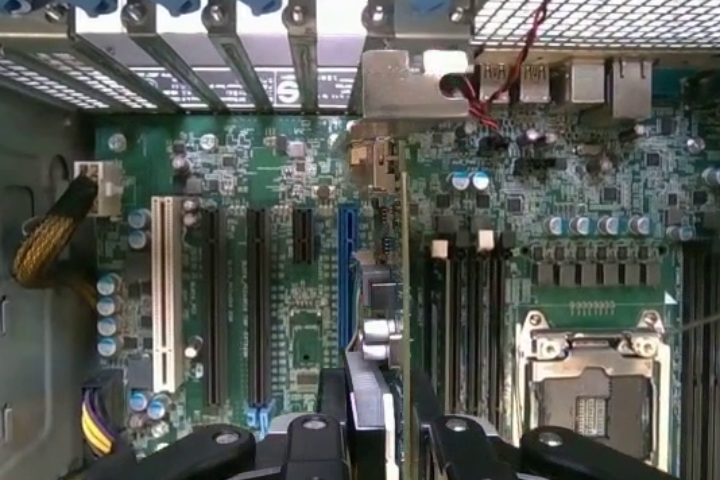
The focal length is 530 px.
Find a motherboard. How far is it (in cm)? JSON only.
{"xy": [294, 231], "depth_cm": 23.6}
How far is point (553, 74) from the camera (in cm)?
23.0
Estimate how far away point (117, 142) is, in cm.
24.0
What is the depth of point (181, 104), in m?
0.222
